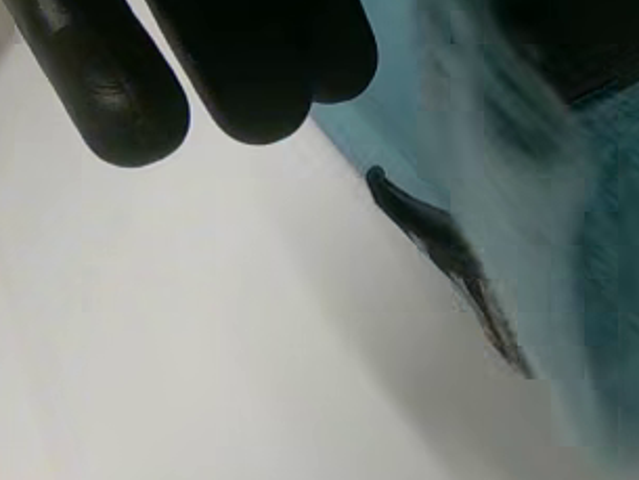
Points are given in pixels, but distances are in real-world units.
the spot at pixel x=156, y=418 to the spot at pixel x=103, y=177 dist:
7 inches
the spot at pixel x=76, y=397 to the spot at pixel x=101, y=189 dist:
5 inches
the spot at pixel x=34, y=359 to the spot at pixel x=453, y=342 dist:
10 inches
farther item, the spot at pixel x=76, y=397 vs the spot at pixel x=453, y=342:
the spot at pixel x=76, y=397
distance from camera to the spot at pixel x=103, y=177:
18 inches
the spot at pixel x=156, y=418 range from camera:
14 inches
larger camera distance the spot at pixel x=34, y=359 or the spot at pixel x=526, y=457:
the spot at pixel x=34, y=359
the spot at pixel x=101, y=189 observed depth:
18 inches
